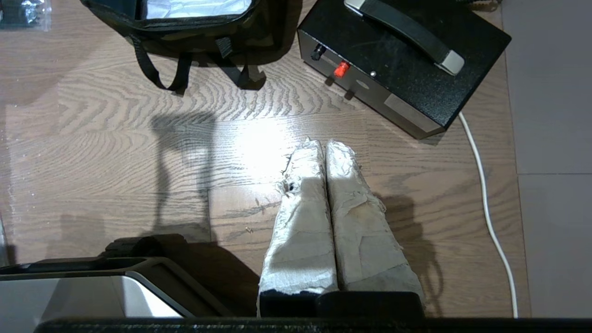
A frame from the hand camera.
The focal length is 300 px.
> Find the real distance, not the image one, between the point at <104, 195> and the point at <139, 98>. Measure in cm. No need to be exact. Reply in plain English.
distance from the point at <104, 195> to the point at <139, 98> is roughly 21 centimeters
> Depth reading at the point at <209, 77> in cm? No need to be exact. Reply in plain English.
By my estimate, the point at <209, 77> is 60 centimeters from the camera.
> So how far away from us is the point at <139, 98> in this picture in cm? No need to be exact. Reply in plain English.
In camera coordinates, the point at <139, 98> has a depth of 60 centimeters.
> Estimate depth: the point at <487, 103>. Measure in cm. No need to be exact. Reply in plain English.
The range from the camera to the point at <487, 103> is 55 centimeters.
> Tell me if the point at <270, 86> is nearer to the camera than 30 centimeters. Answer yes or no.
no
